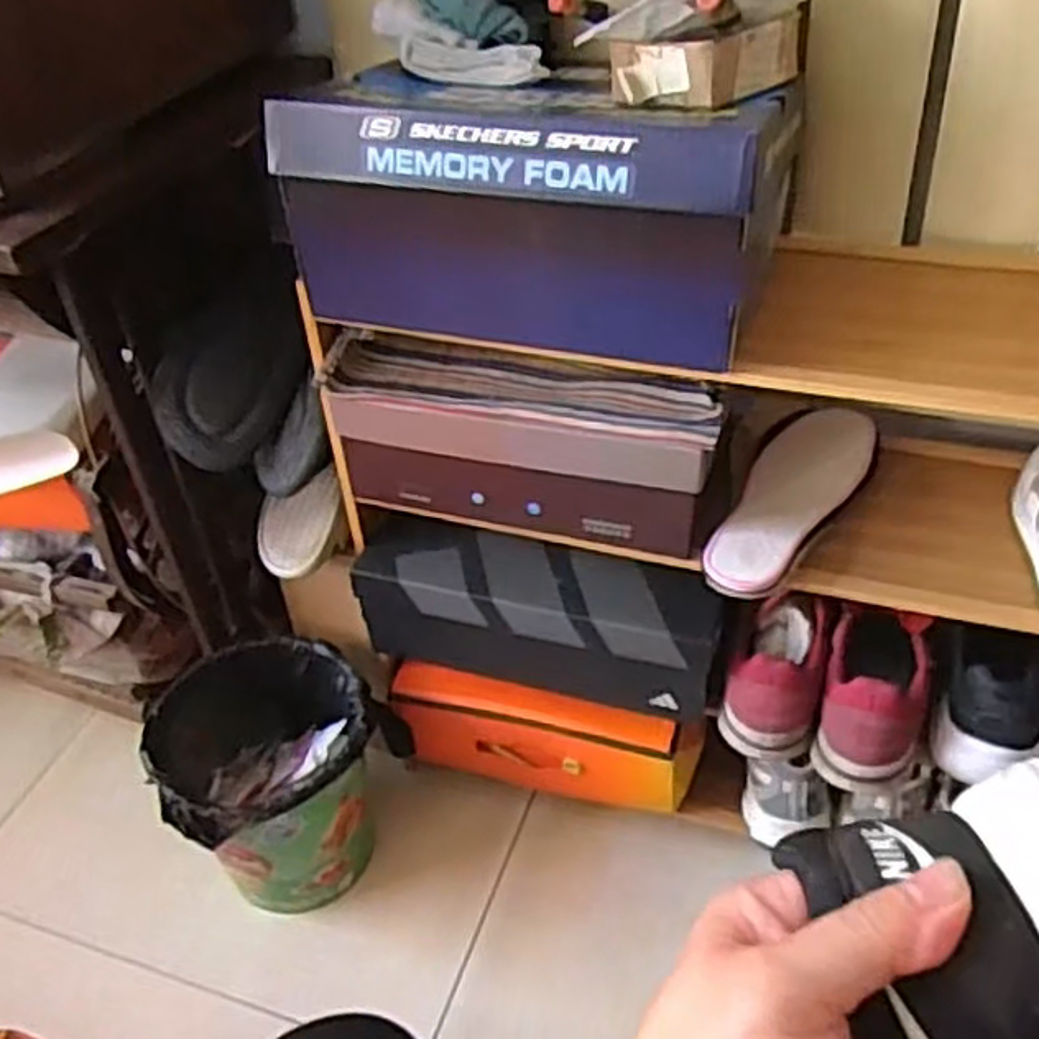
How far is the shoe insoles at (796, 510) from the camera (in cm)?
88.0
